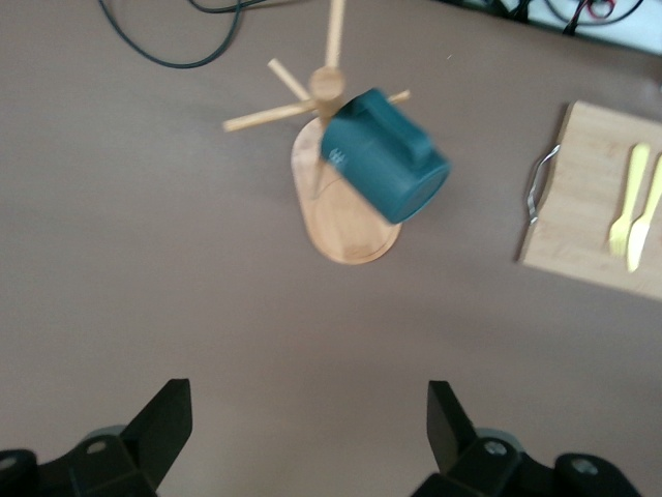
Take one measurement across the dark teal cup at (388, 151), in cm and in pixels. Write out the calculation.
Actual size ≈ 7.0 cm
Edges: (354, 186), (414, 125)
Apparent size = √((414 - 354)² + (186 - 125)²) = 86 px
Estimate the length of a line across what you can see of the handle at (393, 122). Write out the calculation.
Actual size ≈ 7.1 cm
Edges: (360, 96), (429, 152)
Apparent size = √((429 - 360)² + (152 - 96)²) = 89 px
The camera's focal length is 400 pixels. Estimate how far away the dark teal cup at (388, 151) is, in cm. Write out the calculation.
Depth = focal length × actual size / apparent size = 400 × 7.0 / 86 = 32.6 cm
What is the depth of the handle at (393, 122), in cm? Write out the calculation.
Depth = focal length × actual size / apparent size = 400 × 7.1 / 89 = 31.9 cm
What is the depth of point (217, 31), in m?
0.558
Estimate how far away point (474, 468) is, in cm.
9.7
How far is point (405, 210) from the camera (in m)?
0.354
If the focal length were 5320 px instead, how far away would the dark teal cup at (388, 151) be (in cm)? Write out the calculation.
Depth = focal length × actual size / apparent size = 5320 × 7.0 / 86 = 433.0 cm
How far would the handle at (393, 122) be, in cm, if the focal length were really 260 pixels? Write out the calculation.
Depth = focal length × actual size / apparent size = 260 × 7.1 / 89 = 20.7 cm
